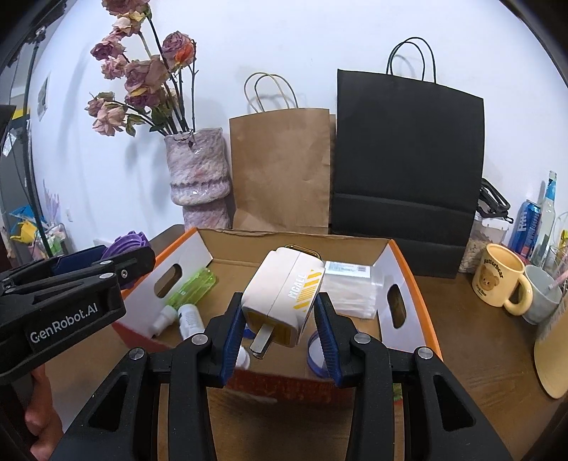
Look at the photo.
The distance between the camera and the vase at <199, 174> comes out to 37 centimetres.
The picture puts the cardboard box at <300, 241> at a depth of 33 centimetres.
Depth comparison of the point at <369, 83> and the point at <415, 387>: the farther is the point at <369, 83>.
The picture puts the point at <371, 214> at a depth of 32 centimetres.
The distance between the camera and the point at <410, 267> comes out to 33 centimetres.
